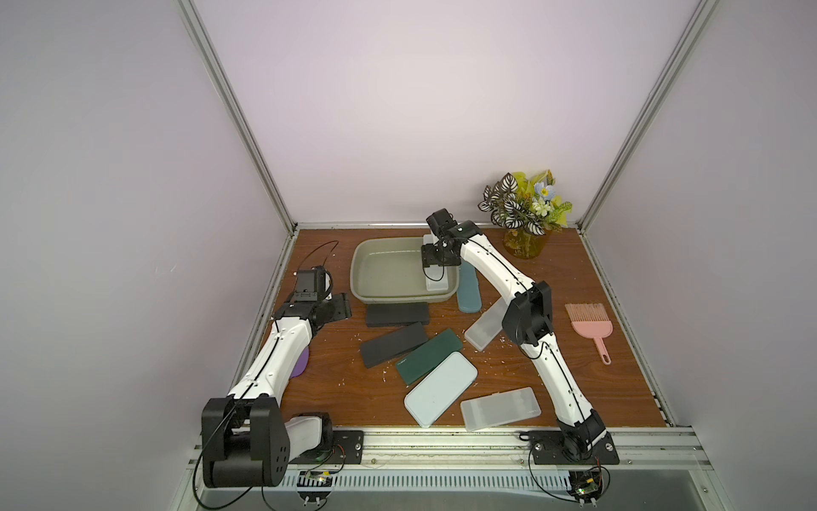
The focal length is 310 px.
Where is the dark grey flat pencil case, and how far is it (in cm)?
(393, 314), 98.7 cm
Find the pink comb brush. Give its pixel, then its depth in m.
(588, 320), 0.963 m
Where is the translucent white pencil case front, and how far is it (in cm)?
(505, 406), 79.9 cm
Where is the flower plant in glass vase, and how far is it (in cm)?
(528, 213), 92.1 cm
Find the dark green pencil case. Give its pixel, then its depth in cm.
(428, 355), 88.4 cm
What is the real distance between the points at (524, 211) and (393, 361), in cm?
59.0
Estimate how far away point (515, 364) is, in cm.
88.2
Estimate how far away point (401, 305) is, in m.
0.997
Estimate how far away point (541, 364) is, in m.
0.656
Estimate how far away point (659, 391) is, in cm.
88.1
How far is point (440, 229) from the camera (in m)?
0.813
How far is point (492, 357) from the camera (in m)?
0.894
